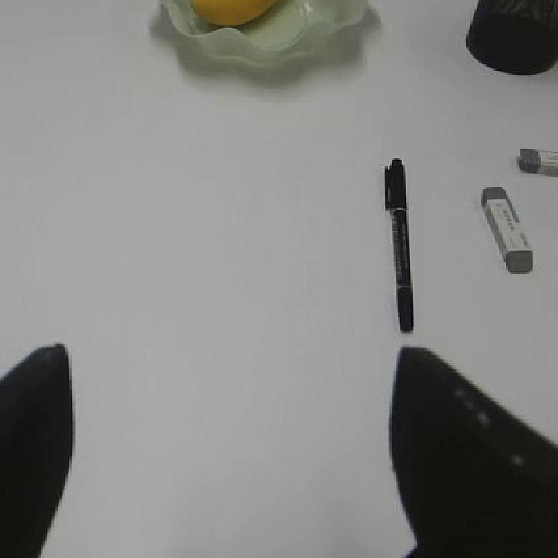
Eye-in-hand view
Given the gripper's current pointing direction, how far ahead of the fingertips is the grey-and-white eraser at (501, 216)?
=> 12.4 inches
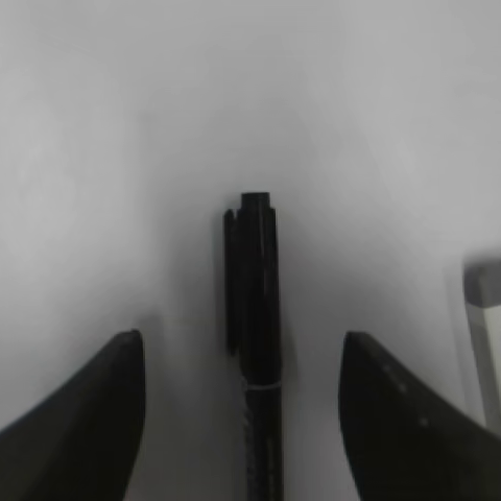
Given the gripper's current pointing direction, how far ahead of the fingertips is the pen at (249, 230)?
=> 0.8 inches
